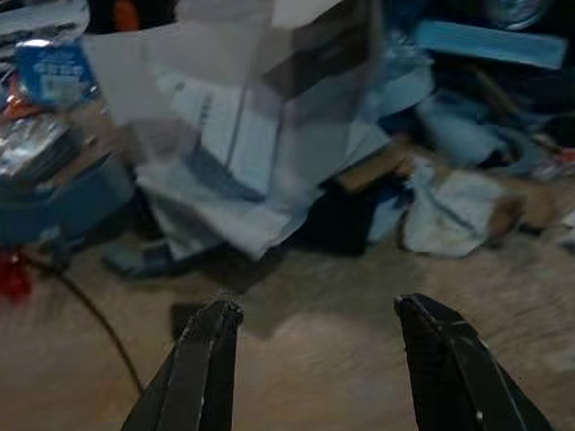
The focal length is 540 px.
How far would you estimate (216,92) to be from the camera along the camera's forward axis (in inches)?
14.00

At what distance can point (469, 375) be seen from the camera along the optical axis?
83 mm

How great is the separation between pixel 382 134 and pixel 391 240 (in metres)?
0.067

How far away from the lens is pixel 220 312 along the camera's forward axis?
0.103 metres

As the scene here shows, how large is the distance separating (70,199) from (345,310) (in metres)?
0.183

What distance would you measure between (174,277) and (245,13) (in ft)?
0.791

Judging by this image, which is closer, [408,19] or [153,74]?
[153,74]

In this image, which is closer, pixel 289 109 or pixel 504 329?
pixel 504 329

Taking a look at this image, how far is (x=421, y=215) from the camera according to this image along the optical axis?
346mm

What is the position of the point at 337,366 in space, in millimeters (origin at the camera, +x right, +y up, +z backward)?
(25, -77, -272)

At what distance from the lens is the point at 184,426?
0.073 meters

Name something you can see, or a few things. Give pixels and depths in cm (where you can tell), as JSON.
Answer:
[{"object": "thin dark cord", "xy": [100, 316]}, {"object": "translucent white plastic bag", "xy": [266, 85], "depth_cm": 37.9}]

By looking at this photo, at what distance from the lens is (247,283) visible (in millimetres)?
323

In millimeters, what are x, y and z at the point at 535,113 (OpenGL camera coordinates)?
(196, 80, -434)

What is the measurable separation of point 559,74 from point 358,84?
18.6cm

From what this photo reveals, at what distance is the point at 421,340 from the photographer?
10.3 cm

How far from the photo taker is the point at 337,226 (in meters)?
0.331

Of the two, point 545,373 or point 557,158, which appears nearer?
point 545,373
